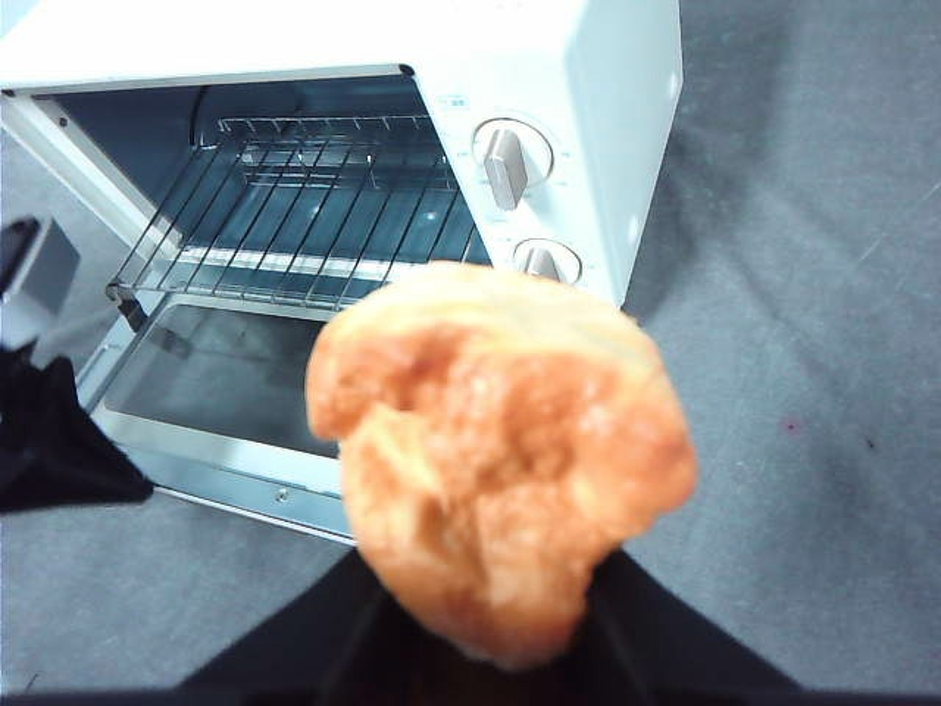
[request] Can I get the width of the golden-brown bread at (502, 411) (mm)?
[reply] 44
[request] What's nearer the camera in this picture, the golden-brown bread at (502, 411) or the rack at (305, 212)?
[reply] golden-brown bread
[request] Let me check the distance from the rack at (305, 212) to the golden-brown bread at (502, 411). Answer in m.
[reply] 0.473
